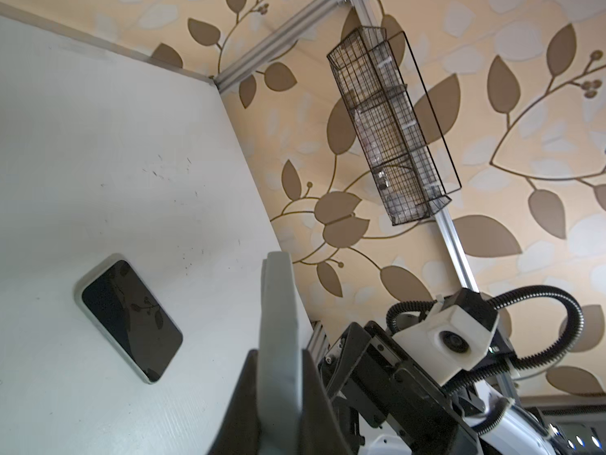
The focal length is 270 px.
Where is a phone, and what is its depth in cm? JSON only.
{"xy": [130, 319], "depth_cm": 34.9}
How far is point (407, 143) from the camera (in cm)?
59.7
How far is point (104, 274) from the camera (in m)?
0.339
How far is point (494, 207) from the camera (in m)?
0.605
